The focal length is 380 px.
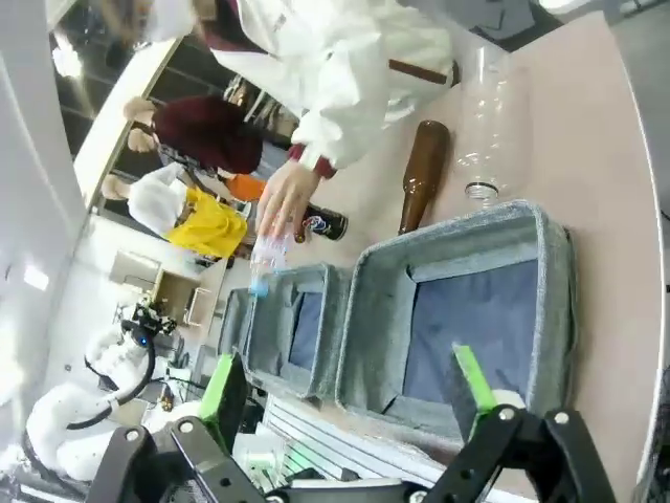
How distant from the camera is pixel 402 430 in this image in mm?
359

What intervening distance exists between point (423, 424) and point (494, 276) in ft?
0.64

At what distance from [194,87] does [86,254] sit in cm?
272.4

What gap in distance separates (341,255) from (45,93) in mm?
3487

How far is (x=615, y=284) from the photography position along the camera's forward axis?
28.6 cm

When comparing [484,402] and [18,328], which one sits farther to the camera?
[18,328]

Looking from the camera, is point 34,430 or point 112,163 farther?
point 112,163

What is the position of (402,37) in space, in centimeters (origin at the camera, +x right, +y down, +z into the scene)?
(13.4, -44.6, 67.0)

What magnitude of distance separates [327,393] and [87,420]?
0.82m

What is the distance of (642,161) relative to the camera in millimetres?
282

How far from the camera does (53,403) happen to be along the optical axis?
0.80 metres

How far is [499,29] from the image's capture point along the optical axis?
104.6cm

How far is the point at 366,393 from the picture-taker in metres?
0.49

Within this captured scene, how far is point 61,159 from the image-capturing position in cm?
330.6

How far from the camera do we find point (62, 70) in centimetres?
268.1

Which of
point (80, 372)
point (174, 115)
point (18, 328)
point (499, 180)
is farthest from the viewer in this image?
point (80, 372)

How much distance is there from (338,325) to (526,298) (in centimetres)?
29.6

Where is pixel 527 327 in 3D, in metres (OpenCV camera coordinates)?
(0.194, 0.069, 0.350)

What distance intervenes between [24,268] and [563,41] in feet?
14.58

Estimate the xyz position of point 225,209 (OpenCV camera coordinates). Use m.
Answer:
(-0.847, -0.384, 2.830)

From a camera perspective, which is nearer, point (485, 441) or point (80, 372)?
point (485, 441)

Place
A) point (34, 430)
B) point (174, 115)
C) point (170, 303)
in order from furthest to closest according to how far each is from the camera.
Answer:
point (170, 303) → point (174, 115) → point (34, 430)

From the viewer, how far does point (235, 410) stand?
12.1 centimetres
